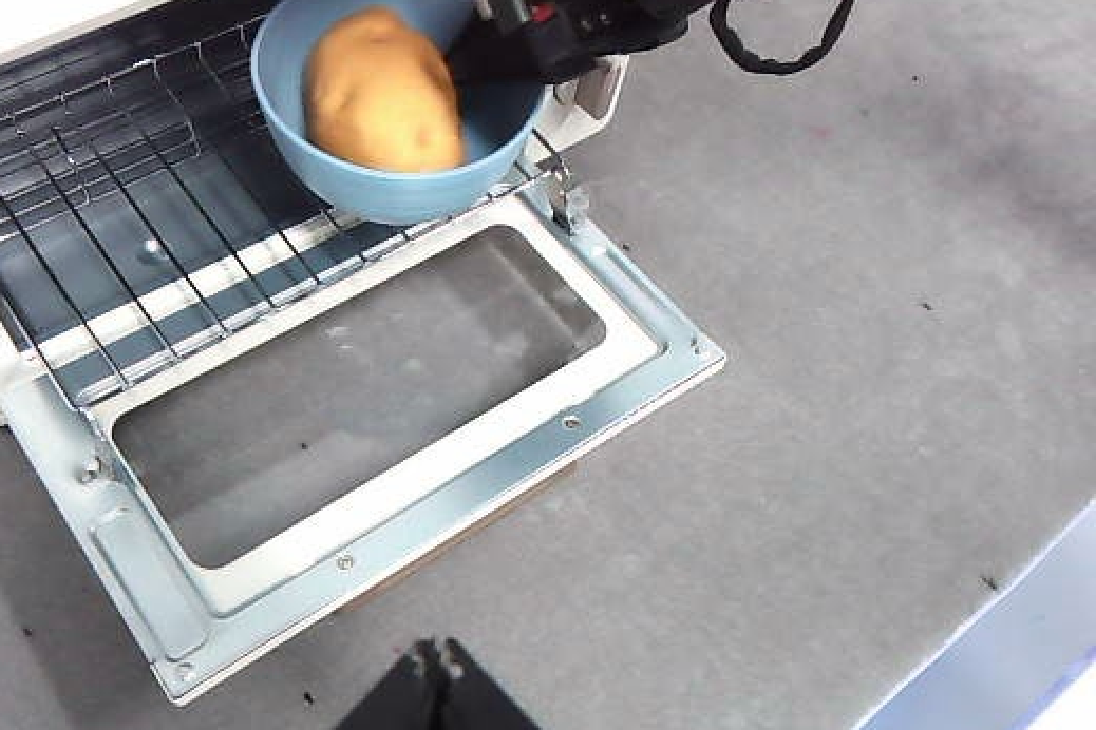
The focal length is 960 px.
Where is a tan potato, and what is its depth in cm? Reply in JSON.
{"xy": [381, 98], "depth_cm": 37.6}
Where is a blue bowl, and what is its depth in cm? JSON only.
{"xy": [338, 186], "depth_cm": 38.8}
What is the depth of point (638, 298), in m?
0.467
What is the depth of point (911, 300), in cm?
53.0
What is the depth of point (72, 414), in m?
0.418
